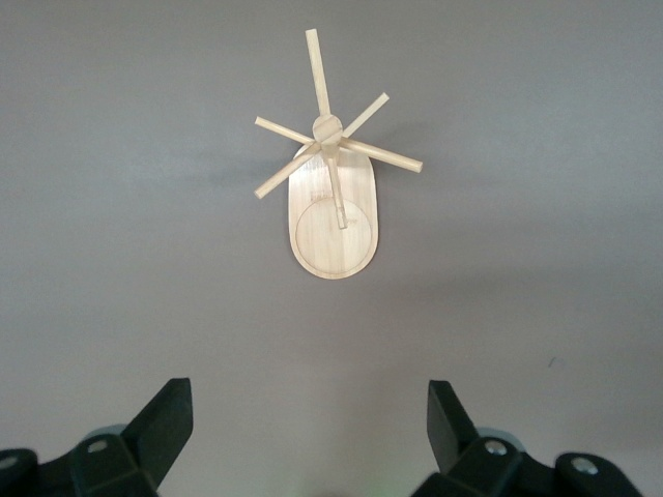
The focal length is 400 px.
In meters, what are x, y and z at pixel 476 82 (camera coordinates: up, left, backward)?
(0.258, -0.214, -0.604)

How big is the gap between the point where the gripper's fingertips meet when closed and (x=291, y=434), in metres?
0.587

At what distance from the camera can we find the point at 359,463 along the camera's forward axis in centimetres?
70.0

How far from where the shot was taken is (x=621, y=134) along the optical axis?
0.616 metres

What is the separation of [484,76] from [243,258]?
1.523ft

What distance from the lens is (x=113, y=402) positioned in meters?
0.680

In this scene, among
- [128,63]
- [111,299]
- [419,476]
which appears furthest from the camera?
[419,476]

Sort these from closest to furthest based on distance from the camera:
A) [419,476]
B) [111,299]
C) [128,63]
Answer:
[128,63] < [111,299] < [419,476]

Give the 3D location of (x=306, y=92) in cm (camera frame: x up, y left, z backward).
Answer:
(24.2, 4.3, -60.5)

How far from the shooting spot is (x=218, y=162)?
620 mm

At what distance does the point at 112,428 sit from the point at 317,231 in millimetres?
493

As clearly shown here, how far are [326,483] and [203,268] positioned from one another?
434mm

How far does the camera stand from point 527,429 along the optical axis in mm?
691

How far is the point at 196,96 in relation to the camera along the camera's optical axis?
23.80 inches

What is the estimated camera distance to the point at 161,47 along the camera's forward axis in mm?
593

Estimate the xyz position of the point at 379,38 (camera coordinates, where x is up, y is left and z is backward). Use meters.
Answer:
(0.319, -0.067, -0.594)

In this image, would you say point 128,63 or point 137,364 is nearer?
point 128,63

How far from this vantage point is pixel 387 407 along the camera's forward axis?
0.684 metres

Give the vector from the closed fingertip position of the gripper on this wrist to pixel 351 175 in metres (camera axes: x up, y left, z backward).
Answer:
(0.180, -0.036, -0.448)

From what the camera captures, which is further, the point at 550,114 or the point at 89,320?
the point at 89,320

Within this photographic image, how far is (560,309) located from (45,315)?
2.788ft

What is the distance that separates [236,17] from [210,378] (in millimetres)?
570

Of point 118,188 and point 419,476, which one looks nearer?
point 118,188

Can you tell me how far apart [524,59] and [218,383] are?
70.8 cm

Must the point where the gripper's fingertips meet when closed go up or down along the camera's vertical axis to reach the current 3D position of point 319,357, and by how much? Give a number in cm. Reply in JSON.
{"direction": "down", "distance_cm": 11.3}

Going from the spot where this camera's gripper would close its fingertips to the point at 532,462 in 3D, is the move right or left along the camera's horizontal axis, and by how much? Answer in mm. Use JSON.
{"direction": "right", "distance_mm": 65}

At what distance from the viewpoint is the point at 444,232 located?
638 millimetres
